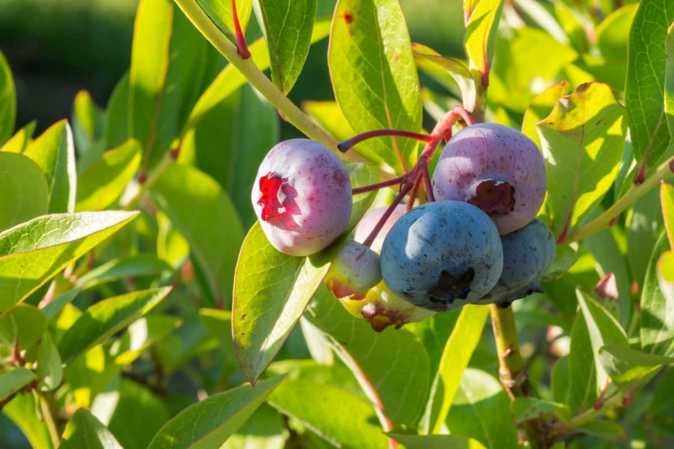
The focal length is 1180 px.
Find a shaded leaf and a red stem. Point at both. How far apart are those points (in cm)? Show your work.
Shaded leaf: at (280, 285), depth ≈ 15.5 cm
Red stem: at (380, 134), depth ≈ 15.9 cm
Offset across the image ≈ 2.4 cm
Depth offset = 15.9 - 15.5 = 0.4 cm
Distance = sqrt(offset across the image^2 + depth offset^2) = sqrt(2.4^2 + 0.4^2) = 2.4 cm
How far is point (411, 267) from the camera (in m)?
0.145
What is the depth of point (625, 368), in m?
0.177
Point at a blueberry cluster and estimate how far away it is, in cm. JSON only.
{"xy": [420, 236], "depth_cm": 14.3}
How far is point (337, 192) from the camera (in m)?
0.148
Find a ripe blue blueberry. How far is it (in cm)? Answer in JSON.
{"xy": [442, 255], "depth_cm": 14.4}
